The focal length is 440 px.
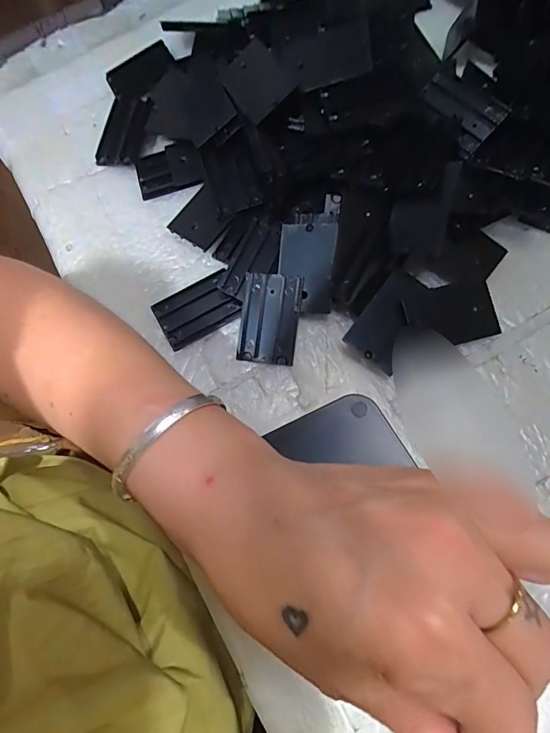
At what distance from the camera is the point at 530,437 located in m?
0.25

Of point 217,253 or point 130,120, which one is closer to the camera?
point 217,253

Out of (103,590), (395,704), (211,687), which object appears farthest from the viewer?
(211,687)

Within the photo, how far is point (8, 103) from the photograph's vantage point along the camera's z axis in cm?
36.3

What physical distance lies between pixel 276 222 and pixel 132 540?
0.768 ft

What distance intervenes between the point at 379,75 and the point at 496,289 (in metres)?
0.15

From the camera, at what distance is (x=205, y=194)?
0.31 meters

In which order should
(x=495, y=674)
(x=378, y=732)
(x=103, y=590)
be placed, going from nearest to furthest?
(x=495, y=674) < (x=378, y=732) < (x=103, y=590)

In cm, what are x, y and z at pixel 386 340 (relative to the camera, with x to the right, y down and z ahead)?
(6.5, -1.5, 25.6)

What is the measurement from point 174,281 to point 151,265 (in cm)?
2.2

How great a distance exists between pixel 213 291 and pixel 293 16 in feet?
0.65

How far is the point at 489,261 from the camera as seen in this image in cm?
27.1

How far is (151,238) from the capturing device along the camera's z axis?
1.008 feet

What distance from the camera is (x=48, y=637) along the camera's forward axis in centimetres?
18.8

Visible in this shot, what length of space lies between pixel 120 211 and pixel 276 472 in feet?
0.81

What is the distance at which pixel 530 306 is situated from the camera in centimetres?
26.8

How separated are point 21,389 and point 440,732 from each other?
20.4 cm

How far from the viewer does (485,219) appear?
0.27 meters

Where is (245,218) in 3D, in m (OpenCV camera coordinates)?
(-0.020, -0.098, 0.292)

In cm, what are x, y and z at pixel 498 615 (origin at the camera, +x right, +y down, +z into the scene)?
(6.0, 6.7, 11.9)

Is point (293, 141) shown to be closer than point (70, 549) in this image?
No

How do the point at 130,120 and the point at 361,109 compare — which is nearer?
the point at 361,109

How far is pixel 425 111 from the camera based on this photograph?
10.62 inches
